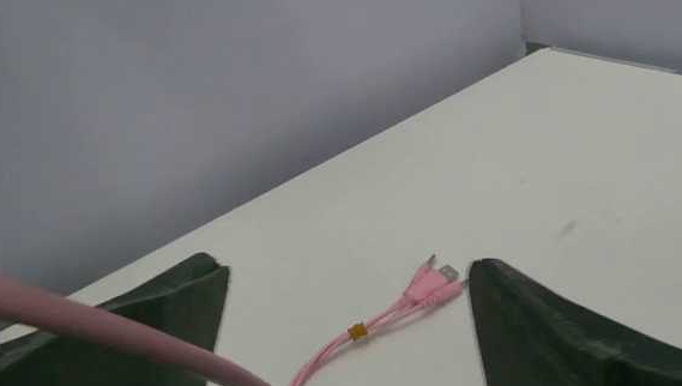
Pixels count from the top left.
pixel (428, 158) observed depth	52.7 cm.
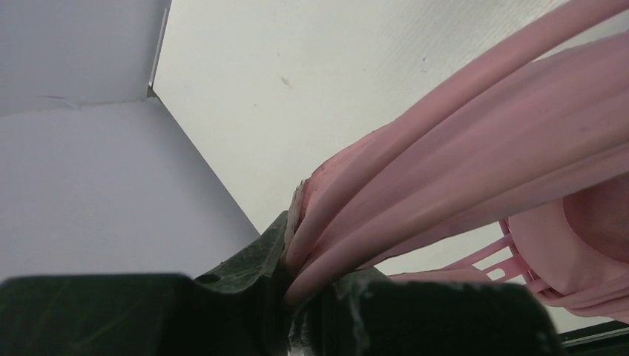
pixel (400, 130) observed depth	8.4 cm.
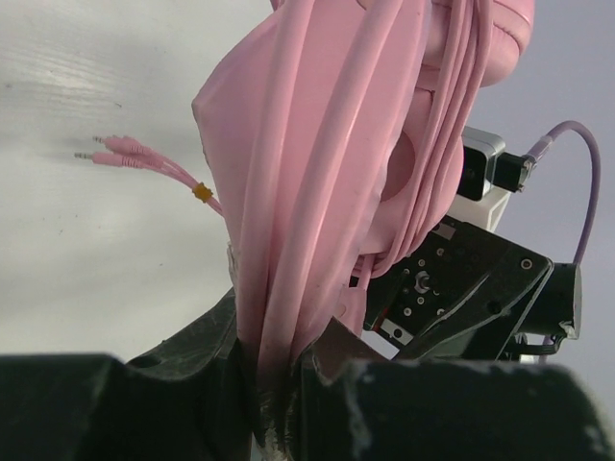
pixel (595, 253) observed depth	77.9 cm.
